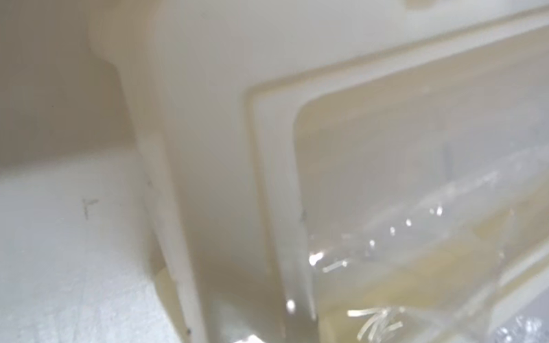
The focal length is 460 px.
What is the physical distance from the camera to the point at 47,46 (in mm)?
119

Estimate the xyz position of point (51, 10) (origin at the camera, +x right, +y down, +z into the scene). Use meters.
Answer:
(-0.056, -0.039, 0.117)

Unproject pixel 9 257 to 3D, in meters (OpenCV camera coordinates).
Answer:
(-0.071, 0.021, 0.129)

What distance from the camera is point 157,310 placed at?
155 millimetres

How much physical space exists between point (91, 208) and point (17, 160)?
23 millimetres

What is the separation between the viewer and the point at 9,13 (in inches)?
4.47

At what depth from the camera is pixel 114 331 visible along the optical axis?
150 millimetres

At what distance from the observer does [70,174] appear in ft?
0.429

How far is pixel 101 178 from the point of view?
13.5 cm

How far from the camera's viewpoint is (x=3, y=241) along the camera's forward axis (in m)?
0.127

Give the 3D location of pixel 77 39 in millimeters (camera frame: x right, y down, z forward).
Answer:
(-51, -33, 121)

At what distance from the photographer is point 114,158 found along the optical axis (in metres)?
0.135

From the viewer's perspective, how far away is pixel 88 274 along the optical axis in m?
0.141
